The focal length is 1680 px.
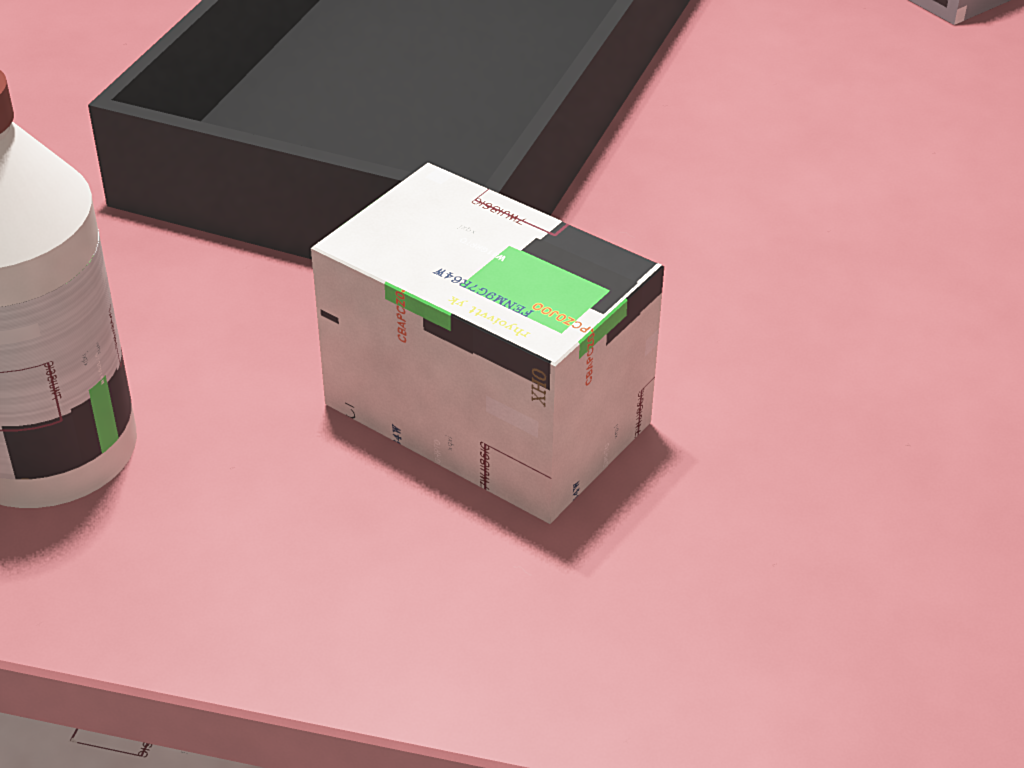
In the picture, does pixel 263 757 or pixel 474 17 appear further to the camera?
pixel 474 17

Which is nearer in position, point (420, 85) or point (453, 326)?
point (453, 326)

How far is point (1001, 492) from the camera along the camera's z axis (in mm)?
636

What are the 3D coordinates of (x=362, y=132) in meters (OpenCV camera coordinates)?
(-0.072, -0.121, 0.810)

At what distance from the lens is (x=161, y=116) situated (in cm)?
72.6

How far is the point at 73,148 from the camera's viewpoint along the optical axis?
0.803 metres

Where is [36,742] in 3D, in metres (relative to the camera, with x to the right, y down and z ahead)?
(-0.441, 0.332, 1.558)

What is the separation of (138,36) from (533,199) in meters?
0.272

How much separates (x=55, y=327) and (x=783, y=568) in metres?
0.271

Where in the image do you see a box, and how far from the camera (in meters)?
(488, 337), 0.583 meters

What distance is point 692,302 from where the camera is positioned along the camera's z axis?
720 mm

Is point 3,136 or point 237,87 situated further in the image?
point 237,87

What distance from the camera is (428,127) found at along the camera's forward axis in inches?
32.03

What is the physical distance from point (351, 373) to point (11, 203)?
14.9 cm

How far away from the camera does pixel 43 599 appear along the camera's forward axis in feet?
1.945

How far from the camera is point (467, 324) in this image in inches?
23.07

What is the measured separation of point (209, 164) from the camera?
2.386ft

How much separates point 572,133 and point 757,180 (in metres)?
0.092
